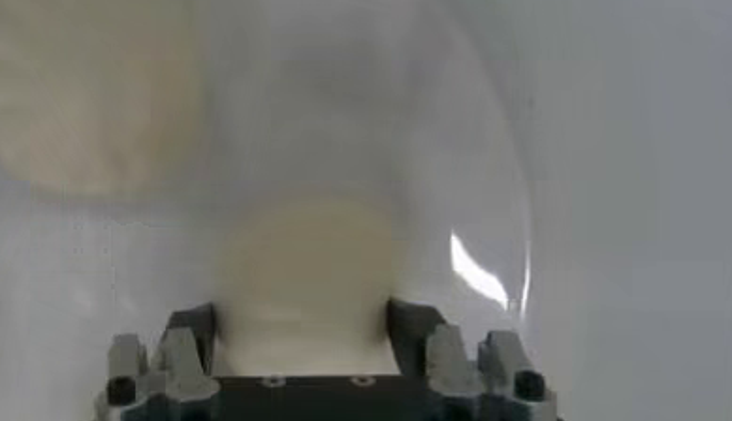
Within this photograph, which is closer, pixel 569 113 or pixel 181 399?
pixel 181 399

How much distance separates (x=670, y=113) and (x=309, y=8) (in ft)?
0.630

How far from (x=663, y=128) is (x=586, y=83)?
0.166 ft

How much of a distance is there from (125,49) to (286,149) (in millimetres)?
66

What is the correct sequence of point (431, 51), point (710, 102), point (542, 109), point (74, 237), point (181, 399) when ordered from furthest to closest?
point (710, 102), point (542, 109), point (431, 51), point (74, 237), point (181, 399)

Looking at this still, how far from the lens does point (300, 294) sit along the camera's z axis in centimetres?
24.1

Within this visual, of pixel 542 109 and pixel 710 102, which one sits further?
pixel 710 102

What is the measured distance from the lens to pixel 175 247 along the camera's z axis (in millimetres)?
213

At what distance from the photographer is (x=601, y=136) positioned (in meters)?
0.295

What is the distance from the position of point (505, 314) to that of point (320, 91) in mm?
122

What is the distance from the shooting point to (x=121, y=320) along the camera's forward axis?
20.8 centimetres

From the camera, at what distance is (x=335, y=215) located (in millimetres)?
248

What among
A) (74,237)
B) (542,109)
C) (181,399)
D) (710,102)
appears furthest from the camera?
(710,102)

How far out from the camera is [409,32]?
22.5 cm

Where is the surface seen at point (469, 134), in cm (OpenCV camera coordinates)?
(3.8, -2.9, 24.0)

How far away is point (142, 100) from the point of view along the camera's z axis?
0.659ft

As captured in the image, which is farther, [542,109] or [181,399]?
[542,109]

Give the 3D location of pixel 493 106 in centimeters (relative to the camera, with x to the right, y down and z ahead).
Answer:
(4.7, -4.0, 24.2)

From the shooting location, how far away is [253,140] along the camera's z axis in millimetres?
219

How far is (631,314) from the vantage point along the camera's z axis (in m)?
0.315

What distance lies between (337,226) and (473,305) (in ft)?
0.210

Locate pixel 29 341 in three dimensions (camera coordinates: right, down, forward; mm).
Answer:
(-113, 44, 196)

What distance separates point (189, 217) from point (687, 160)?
24.2 cm
